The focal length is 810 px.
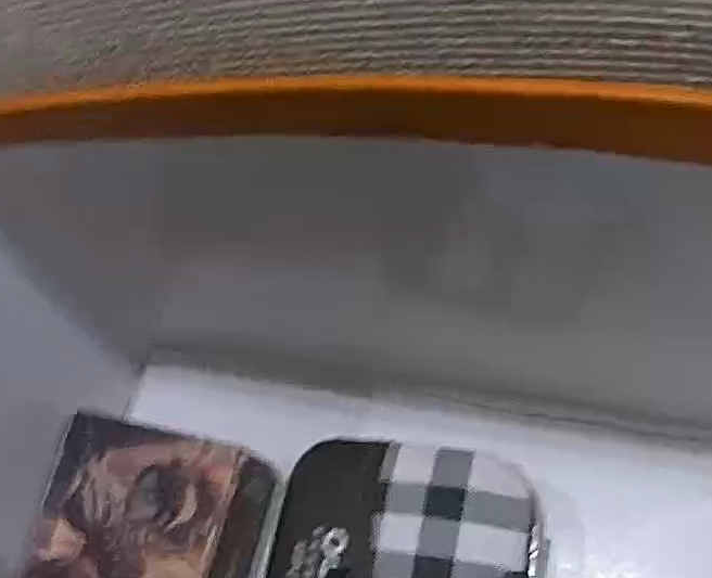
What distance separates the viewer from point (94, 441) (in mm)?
194

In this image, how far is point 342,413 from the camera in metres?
0.210

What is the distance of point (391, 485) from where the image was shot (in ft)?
0.512

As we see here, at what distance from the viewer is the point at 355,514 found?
155mm

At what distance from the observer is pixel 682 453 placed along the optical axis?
6.98 inches

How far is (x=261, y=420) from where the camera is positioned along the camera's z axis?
0.216 metres

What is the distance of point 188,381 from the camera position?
22.8 cm
